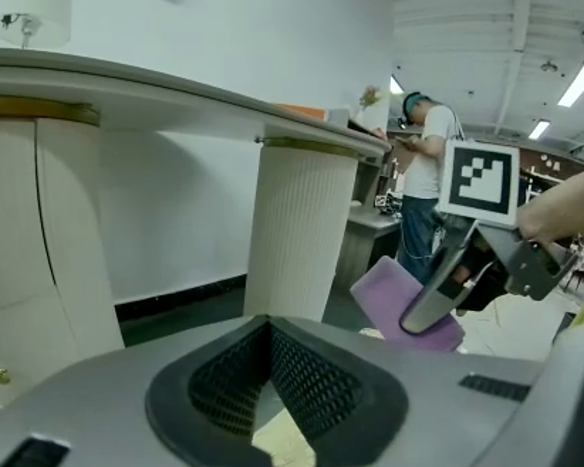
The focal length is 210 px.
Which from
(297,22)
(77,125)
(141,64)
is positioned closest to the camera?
(77,125)

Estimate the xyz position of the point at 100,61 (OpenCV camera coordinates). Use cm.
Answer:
(-16.9, -15.2, 11.1)

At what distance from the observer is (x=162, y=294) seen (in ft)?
2.590

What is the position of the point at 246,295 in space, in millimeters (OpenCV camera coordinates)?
(-149, 211, 699)

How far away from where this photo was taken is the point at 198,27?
52.7 centimetres

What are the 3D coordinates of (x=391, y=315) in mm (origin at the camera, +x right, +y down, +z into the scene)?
(104, 87, 213)

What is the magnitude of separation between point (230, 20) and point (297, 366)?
1052mm

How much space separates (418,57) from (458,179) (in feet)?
11.707

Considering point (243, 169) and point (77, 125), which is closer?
point (77, 125)

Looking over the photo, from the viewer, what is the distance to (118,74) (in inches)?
5.21

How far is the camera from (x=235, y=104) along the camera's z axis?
0.806 ft

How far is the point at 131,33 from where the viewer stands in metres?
0.392

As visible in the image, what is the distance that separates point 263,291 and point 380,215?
1055 millimetres

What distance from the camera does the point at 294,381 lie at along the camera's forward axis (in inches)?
3.42

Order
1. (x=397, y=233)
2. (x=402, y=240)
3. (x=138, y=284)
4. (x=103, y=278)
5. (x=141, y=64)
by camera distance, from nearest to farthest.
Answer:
(x=103, y=278) < (x=141, y=64) < (x=138, y=284) < (x=402, y=240) < (x=397, y=233)

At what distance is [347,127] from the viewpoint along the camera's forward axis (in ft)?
3.942

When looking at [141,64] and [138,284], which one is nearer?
[141,64]

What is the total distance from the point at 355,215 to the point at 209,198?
856 mm

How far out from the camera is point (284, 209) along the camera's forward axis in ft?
1.745

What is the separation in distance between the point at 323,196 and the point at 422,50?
3.211 metres

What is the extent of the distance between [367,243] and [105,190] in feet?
3.978

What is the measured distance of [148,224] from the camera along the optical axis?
0.668 m

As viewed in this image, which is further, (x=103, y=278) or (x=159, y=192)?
(x=159, y=192)
